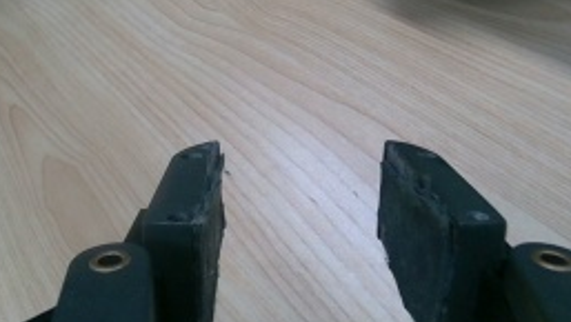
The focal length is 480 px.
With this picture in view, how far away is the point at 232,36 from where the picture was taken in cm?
27.1

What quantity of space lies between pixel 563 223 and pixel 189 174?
0.470ft

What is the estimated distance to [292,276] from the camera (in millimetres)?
186

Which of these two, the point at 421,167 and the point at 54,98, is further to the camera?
the point at 54,98

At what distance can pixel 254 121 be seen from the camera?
0.233m

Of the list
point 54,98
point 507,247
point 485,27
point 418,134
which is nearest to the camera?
point 507,247

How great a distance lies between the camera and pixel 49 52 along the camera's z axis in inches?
12.16

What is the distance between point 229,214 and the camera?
0.207m

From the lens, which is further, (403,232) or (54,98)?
(54,98)

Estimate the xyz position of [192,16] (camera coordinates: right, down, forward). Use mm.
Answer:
(-57, -88, 291)

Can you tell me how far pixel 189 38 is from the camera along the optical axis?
0.918 feet

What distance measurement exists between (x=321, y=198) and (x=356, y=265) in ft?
0.106

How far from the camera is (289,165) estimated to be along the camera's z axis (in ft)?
0.701

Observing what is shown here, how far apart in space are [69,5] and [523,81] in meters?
0.294

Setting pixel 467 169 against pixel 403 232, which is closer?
pixel 403 232

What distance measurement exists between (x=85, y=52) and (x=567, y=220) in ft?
0.896

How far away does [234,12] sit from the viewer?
0.929ft

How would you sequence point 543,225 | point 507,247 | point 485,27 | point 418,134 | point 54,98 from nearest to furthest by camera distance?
point 507,247, point 543,225, point 418,134, point 485,27, point 54,98

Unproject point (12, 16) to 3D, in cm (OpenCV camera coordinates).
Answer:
(-20.4, -10.8, 34.8)

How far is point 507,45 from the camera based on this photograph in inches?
8.69

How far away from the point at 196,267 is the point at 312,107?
163 millimetres

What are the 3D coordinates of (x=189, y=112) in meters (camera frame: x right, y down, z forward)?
(-0.049, -0.025, 0.247)

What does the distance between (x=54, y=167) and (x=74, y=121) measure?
31 mm
